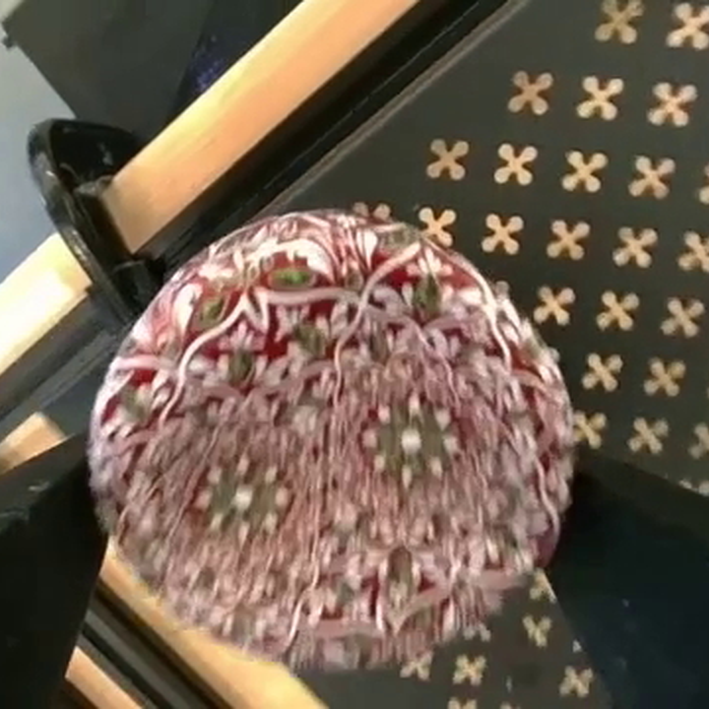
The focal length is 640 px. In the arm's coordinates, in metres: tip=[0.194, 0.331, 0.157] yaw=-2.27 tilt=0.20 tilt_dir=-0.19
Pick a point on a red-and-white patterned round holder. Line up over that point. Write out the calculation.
Red-and-white patterned round holder: at (333, 430)
Where the gripper would land: (321, 471)
Offset right in the image ~ 0.002 m
Offset up in the image ~ 0.013 m
Image right, in the arm's axes = (cos(yaw), sin(yaw)) = (cos(-2.27), sin(-2.27)) = (-0.644, -0.765)
Image up, in the arm's axes = (-sin(yaw), cos(yaw)) = (0.765, -0.644)
Move = offset right * image right + offset up * image up = 0.002 * (-0.644, -0.765) + 0.013 * (0.765, -0.644) = (0.009, -0.010) m
Target = tip + move = (0.194, 0.331) + (0.009, -0.010) = (0.203, 0.321) m
Length of the move = sqrt(0.009**2 + (-0.010)**2) = 0.013 m
Already lined up (within 0.02 m)? 0.013 < 0.02, so yes
